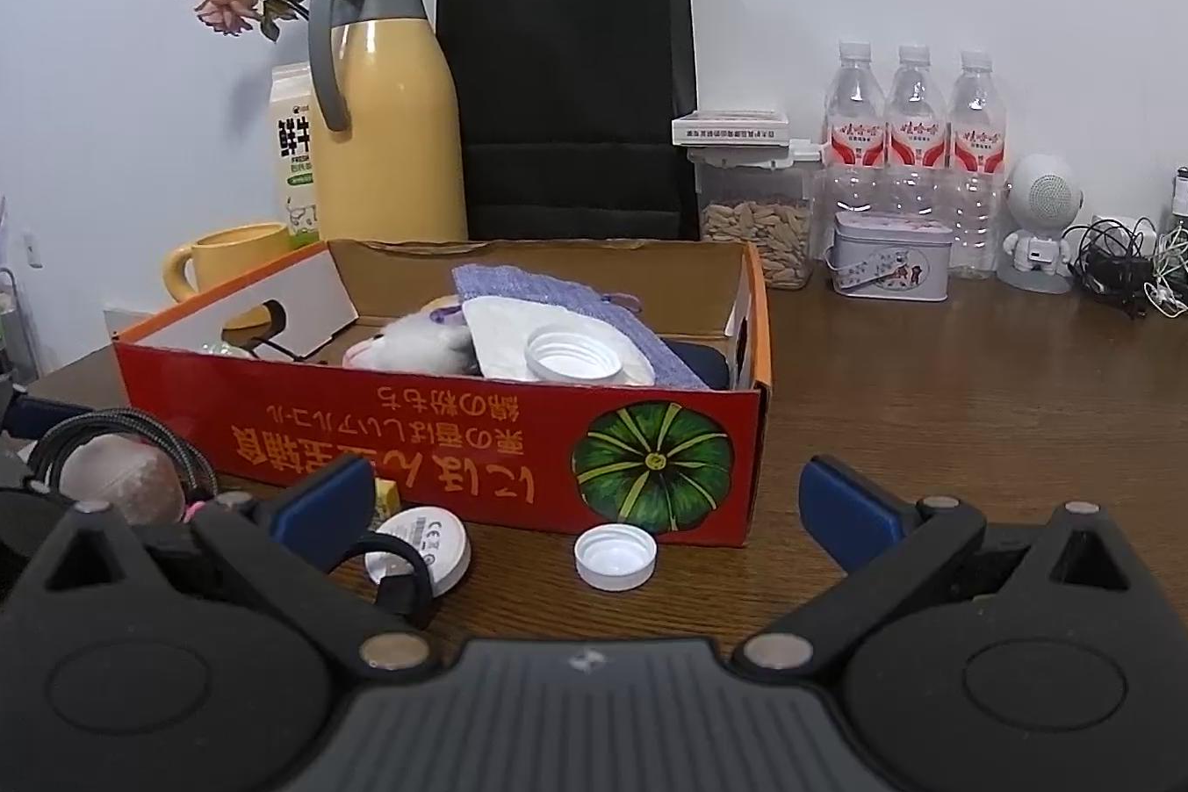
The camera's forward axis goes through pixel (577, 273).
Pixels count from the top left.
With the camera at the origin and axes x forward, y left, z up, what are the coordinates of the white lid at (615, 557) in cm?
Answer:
22.5, -1.0, -9.1
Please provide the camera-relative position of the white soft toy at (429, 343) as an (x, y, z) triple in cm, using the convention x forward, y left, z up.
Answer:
29.2, 7.2, -1.7
